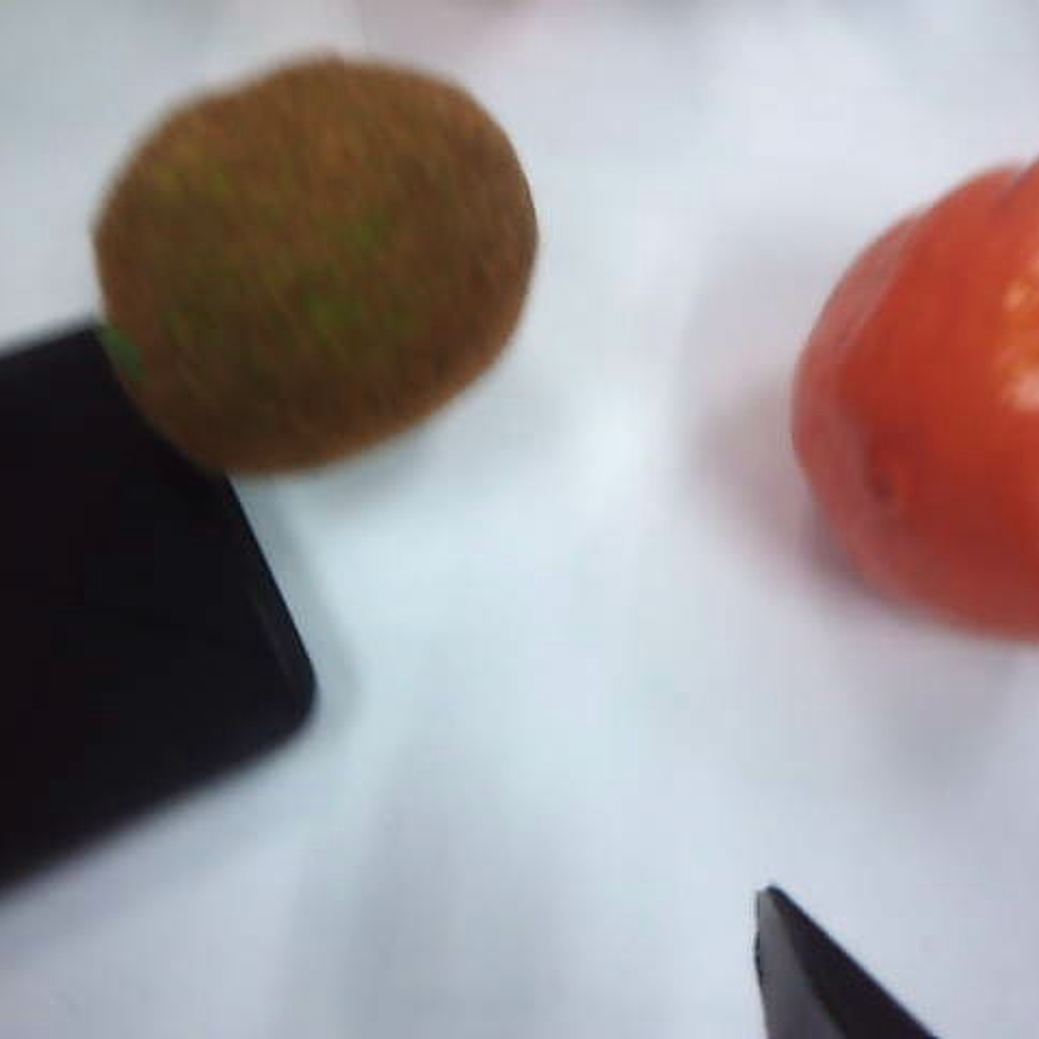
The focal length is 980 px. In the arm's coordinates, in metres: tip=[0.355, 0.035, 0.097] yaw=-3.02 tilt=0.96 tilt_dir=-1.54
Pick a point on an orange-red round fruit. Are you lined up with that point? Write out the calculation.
Orange-red round fruit: at (957, 410)
Going straight down, the gripper lands at: (334, 913)
Offset right in the picture ≈ 0.078 m
Offset up in the picture ≈ 0.064 m
Picture right, in the arm's axes = (cos(yaw), sin(yaw)) = (cos(-3.02), sin(-3.02)) = (-0.993, -0.121)
Picture up, in the arm's axes = (-sin(yaw), cos(yaw)) = (0.121, -0.993)
Move = offset right × picture right + offset up × picture up = 0.078 × (-0.993, -0.121) + 0.064 × (0.121, -0.993) = (-0.070, -0.073) m
Target = tip + move = (0.355, 0.035) + (-0.070, -0.073) = (0.285, -0.038) m
Distance to move = √((-0.070)² + (-0.073)²) = 0.101 m
Lined up (within 0.02 m)? 0.101 ≥ 0.02, so no
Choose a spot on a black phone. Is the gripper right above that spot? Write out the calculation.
Black phone: at (14, 622)
Going straight down, the gripper lands at: (334, 913)
Offset right in the picture ≈ -0.053 m
Offset up in the picture ≈ 0.041 m
Picture right, in the arm's axes = (cos(yaw), sin(yaw)) = (cos(-3.02), sin(-3.02)) = (-0.993, -0.121)
Picture up, in the arm's axes = (-sin(yaw), cos(yaw)) = (0.121, -0.993)
Move = offset right × picture right + offset up × picture up = -0.053 × (-0.993, -0.121) + 0.041 × (0.121, -0.993) = (0.058, -0.034) m
Target = tip + move = (0.355, 0.035) + (0.058, -0.034) = (0.413, 0.001) m
Distance to move = √(0.058² + (-0.034)²) = 0.067 m
Lined up (within 0.02 m)? 0.067 ≥ 0.02, so no
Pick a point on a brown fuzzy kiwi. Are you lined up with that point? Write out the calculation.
Brown fuzzy kiwi: at (317, 237)
Going straight down, the gripper lands at: (334, 913)
Offset right in the picture ≈ -0.009 m
Offset up in the picture ≈ 0.081 m
Picture right, in the arm's axes = (cos(yaw), sin(yaw)) = (cos(-3.02), sin(-3.02)) = (-0.993, -0.121)
Picture up, in the arm's axes = (-sin(yaw), cos(yaw)) = (0.121, -0.993)
Move = offset right × picture right + offset up × picture up = -0.009 × (-0.993, -0.121) + 0.081 × (0.121, -0.993) = (0.019, -0.079) m
Target = tip + move = (0.355, 0.035) + (0.019, -0.079) = (0.374, -0.044) m
Distance to move = √(0.019² + (-0.079)²) = 0.081 m
Lined up (within 0.02 m)? 0.081 ≥ 0.02, so no
